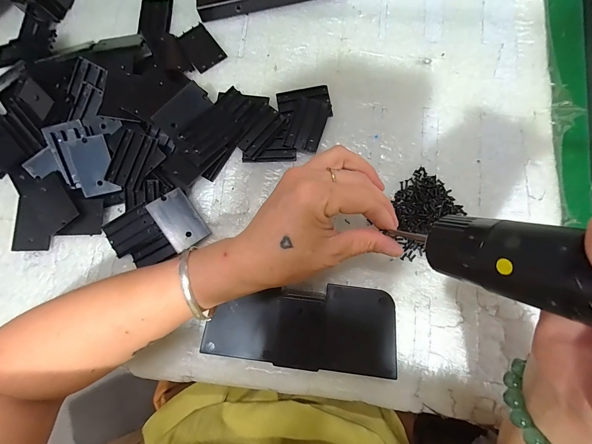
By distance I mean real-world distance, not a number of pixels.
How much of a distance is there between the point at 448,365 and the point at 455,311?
4.7cm

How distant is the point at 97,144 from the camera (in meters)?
0.286

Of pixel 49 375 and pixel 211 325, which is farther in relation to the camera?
pixel 211 325

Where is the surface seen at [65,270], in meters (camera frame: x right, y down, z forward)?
(-0.232, 0.049, 0.297)

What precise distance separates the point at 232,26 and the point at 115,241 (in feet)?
0.873

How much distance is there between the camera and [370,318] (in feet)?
0.824

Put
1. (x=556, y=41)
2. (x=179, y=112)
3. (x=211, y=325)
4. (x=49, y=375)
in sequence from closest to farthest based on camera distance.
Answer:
(x=49, y=375) < (x=211, y=325) < (x=179, y=112) < (x=556, y=41)

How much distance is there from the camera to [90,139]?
0.936 feet

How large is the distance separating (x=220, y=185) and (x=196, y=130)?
0.057 m

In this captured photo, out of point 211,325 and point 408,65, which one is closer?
point 211,325

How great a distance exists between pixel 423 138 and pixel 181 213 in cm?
25.2

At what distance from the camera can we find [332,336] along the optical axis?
0.248 meters

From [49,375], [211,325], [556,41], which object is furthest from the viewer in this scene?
[556,41]

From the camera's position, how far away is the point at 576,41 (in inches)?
12.43

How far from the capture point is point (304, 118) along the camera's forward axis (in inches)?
11.68

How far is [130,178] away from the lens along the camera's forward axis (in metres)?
0.281

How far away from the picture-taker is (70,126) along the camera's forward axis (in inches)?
11.13

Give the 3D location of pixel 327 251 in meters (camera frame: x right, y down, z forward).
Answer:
(0.021, 0.020, 0.195)

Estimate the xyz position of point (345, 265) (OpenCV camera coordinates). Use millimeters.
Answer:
(47, 42, 280)

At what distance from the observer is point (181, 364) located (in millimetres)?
272

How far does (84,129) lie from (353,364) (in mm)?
330

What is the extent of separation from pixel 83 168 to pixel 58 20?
0.200 meters
